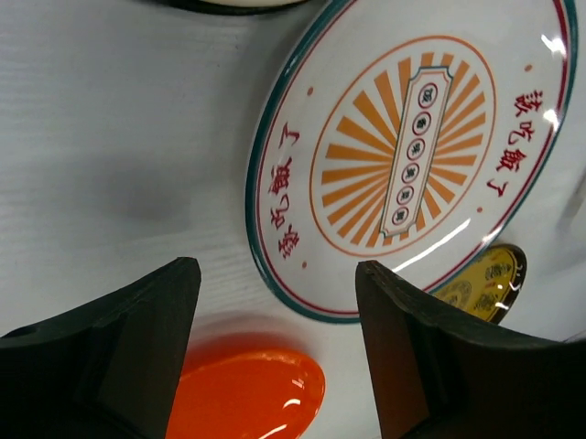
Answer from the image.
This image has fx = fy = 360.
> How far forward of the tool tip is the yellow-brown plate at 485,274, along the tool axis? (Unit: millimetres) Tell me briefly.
That'd be 80 mm.
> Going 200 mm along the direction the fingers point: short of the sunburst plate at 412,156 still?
No
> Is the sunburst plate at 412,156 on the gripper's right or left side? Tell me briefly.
Right.
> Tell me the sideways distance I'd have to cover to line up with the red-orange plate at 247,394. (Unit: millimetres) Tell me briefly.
Should be 21 mm to the left.
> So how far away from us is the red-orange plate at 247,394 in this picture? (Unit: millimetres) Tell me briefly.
Looks like 230 mm.
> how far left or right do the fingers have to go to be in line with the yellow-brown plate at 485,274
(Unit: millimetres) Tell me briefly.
From here, 174 mm to the right.
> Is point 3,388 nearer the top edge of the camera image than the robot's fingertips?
No.
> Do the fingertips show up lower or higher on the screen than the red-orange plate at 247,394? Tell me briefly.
The fingertips are higher in the image.
